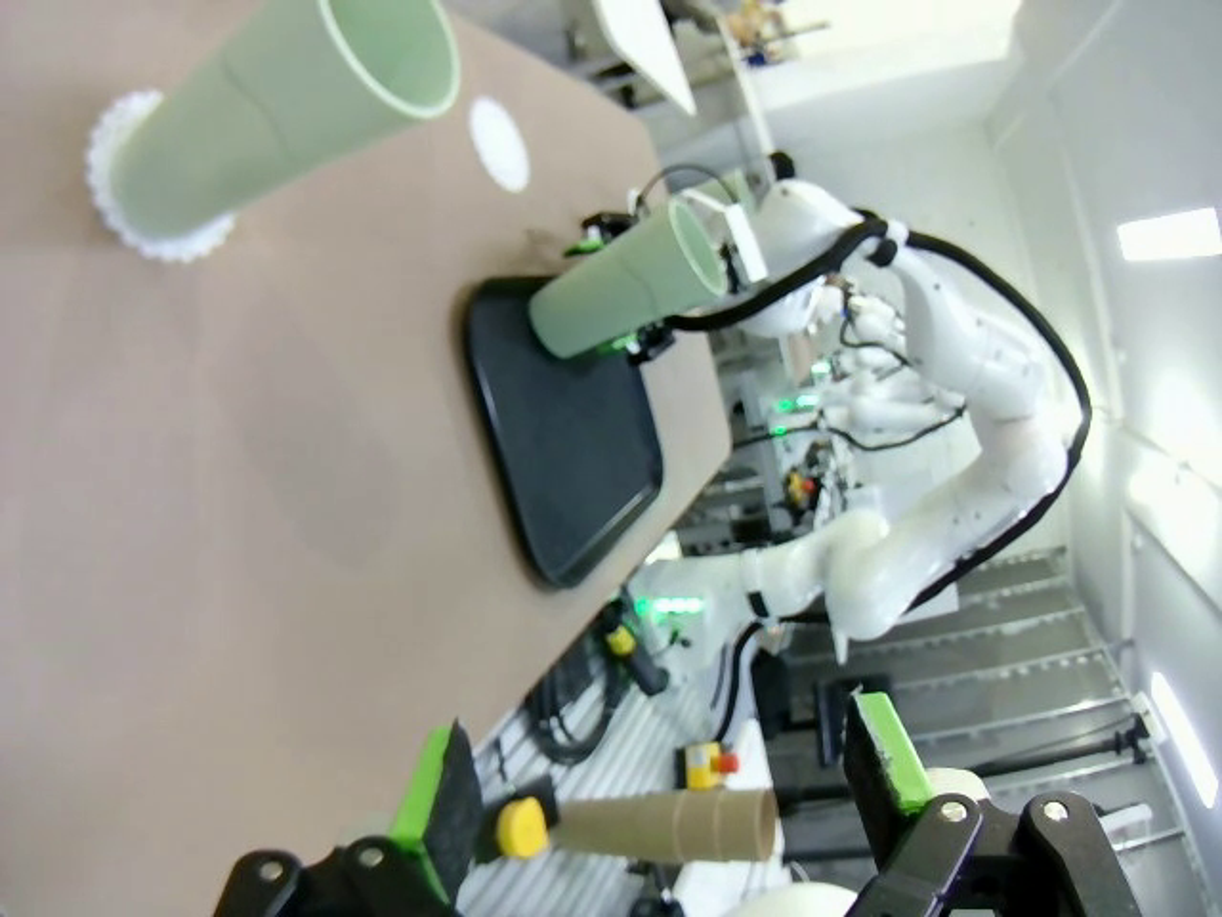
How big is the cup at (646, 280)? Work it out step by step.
Physical size ≈ 17.4 cm
Endpoints: (547, 347), (709, 239)
Apparent size = √((709 - 547)² + (347 - 239)²) = 195 px
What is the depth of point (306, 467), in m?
0.352
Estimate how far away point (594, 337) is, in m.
0.601
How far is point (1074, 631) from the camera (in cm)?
387.3
